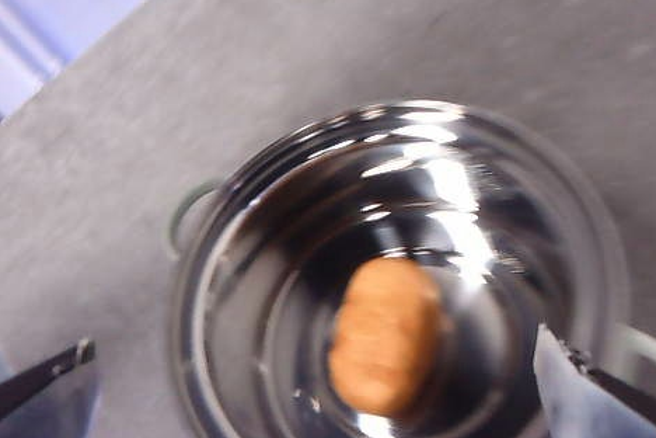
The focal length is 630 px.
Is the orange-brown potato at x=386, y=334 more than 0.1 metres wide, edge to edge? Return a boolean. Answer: false
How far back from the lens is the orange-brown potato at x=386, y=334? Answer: 0.344 metres
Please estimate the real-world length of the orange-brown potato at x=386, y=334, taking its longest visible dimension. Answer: 0.090 metres
